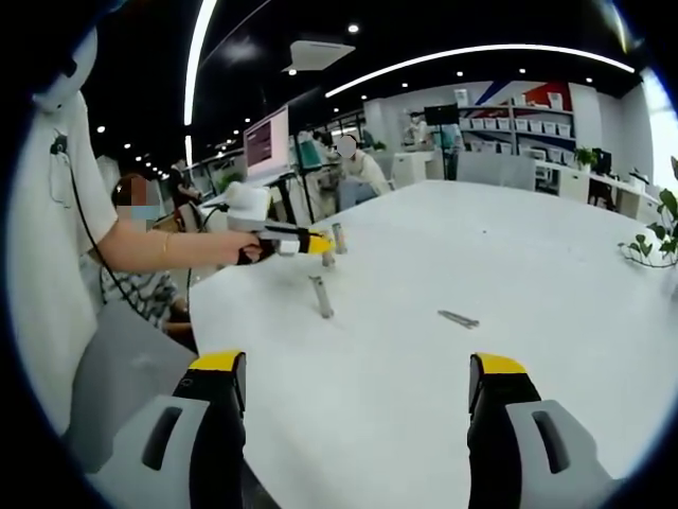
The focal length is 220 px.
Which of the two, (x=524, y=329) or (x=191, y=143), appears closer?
(x=524, y=329)

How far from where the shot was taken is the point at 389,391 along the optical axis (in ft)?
0.627

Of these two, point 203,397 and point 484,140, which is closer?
point 203,397

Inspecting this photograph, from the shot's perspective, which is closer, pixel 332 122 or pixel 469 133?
pixel 469 133

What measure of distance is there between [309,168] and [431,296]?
1.859 m

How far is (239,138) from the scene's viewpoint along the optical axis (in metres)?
4.571

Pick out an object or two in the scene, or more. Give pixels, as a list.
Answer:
- table (593, 317)

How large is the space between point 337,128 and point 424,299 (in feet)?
19.601

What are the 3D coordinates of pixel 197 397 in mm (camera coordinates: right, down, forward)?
(-81, 74, 80)

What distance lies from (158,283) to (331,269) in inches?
28.42

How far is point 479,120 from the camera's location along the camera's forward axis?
3.785m

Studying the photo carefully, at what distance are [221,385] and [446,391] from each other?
19.3cm

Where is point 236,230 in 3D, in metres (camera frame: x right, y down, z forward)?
(-0.177, -0.042, 0.316)

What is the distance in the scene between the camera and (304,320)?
0.310m

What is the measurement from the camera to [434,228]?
0.525 meters

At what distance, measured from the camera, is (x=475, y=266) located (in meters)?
0.350

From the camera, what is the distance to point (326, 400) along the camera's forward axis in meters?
0.193

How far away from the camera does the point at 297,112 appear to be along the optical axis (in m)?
1.714
